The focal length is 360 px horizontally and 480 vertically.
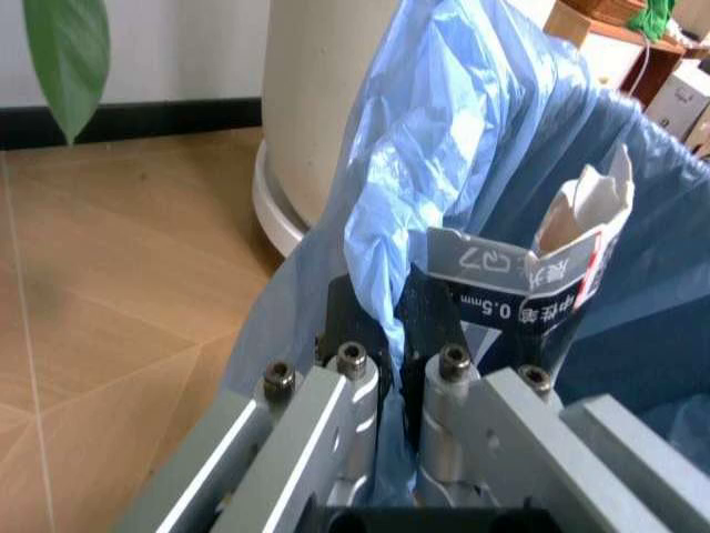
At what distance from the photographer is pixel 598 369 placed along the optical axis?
0.22 meters

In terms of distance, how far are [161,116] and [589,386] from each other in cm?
84.8

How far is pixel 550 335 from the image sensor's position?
4.74 inches

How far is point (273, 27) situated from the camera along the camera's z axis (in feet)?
1.65

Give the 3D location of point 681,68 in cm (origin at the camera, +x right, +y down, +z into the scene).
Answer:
(136.7, -61.2, 147.5)

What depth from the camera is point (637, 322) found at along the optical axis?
20.5 centimetres

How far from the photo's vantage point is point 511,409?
6.8 cm

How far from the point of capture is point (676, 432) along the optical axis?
19.2cm

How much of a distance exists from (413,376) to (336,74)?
409 millimetres

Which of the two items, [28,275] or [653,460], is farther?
[28,275]

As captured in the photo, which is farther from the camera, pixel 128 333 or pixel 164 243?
pixel 164 243

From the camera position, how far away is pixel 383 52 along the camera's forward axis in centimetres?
13.2

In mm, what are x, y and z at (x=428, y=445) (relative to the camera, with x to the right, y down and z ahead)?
(20, 35, 92)

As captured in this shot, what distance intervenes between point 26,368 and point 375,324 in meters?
0.57

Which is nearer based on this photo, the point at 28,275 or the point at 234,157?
the point at 28,275

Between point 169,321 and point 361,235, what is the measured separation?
547mm

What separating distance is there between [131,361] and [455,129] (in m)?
0.54

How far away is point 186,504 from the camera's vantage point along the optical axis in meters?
0.06

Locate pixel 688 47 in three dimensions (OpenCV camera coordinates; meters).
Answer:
(1.377, -0.668, 1.458)

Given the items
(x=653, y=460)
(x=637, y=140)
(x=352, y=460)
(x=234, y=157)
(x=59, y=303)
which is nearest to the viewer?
(x=653, y=460)

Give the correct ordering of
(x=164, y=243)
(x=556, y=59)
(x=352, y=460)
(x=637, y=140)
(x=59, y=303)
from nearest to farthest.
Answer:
(x=352, y=460), (x=556, y=59), (x=637, y=140), (x=59, y=303), (x=164, y=243)

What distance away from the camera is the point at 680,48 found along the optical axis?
4.613ft

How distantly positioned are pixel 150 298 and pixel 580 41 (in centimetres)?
125.4
